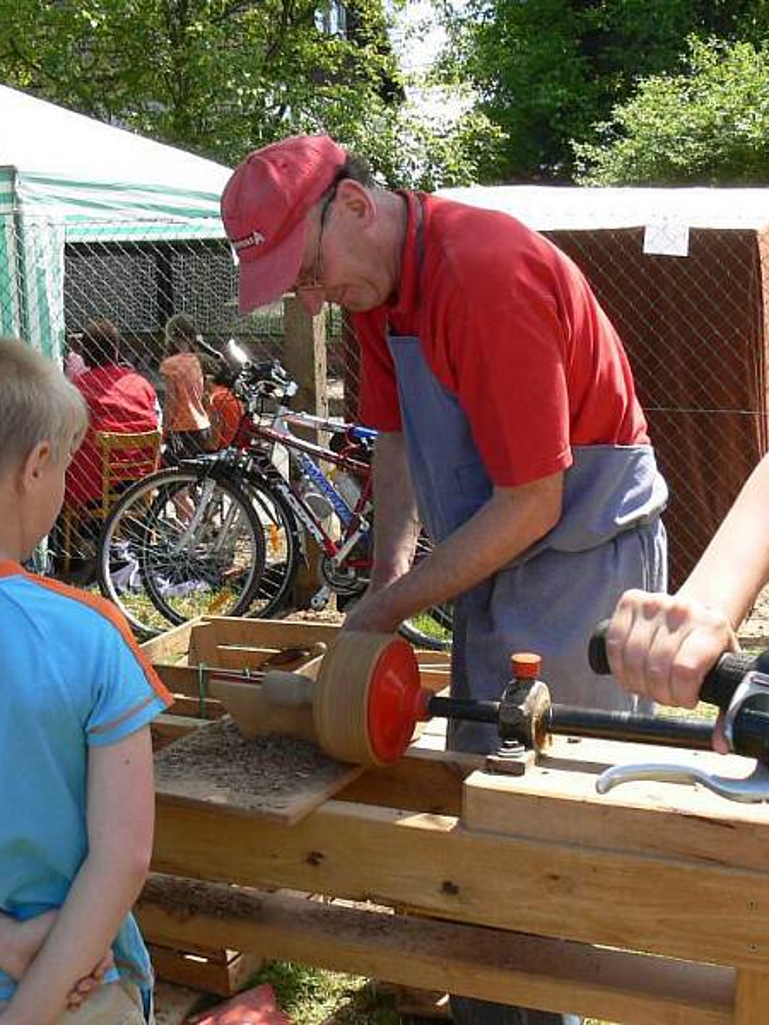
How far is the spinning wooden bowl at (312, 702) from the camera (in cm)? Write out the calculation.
Edge pixels: (217, 694), (427, 694)
True size ≈ 35.6 cm
Size in the image = 427 − 217 = 210 px
Focal length ≈ 1260 px
Depth = focal length × true size / size in the image = 1260 × 35.6 / 210 = 213.6 cm
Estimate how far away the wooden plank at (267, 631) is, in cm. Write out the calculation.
Edge pixels: (197, 631), (339, 630)
True size ≈ 38.0 cm
Size in the image = √((339 − 197)² + (631 − 630)²) = 142 px
Depth = focal length × true size / size in the image = 1260 × 38.0 / 142 = 337.2 cm
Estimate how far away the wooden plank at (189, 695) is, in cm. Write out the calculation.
Edge pixels: (154, 666), (222, 714)
True size ≈ 19.1 cm
Size in the image = √((222 − 154)² + (714 − 666)²) = 83 px
Depth = focal length × true size / size in the image = 1260 × 19.1 / 83 = 290.0 cm
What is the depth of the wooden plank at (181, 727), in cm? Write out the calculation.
Edge pixels: (155, 743), (203, 719)
True size ≈ 11.0 cm
Size in the image = √((203 − 155)² + (743 − 719)²) = 54 px
Depth = focal length × true size / size in the image = 1260 × 11.0 / 54 = 256.7 cm
